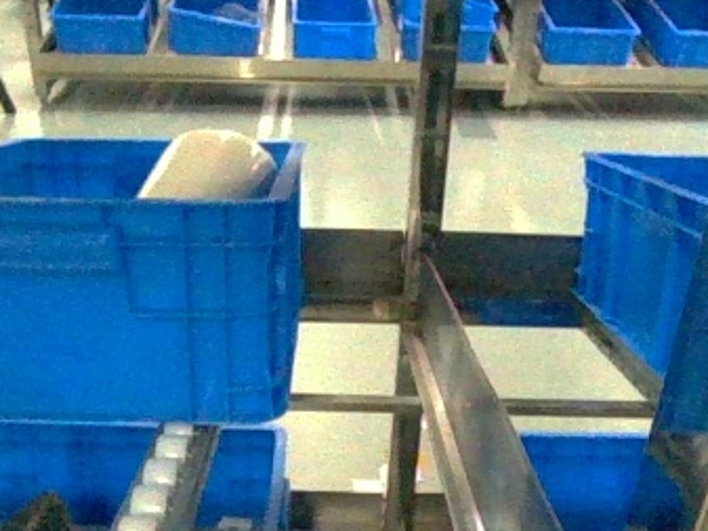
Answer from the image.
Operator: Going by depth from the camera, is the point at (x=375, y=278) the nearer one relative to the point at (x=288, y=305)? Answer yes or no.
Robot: no
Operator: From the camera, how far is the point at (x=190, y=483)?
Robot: Roughly 55.1 cm.
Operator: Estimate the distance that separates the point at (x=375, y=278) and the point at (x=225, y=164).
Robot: Looks like 24.0 cm.
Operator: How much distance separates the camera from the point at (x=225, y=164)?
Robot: Looks like 86.1 cm.
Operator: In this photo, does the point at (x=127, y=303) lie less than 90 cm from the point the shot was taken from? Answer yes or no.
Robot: yes
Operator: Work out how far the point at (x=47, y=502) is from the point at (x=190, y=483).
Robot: Somewhere around 47.9 cm.
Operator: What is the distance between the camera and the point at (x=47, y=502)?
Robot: 9.3 cm from the camera.
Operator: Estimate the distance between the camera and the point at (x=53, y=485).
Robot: 113.2 cm or so.
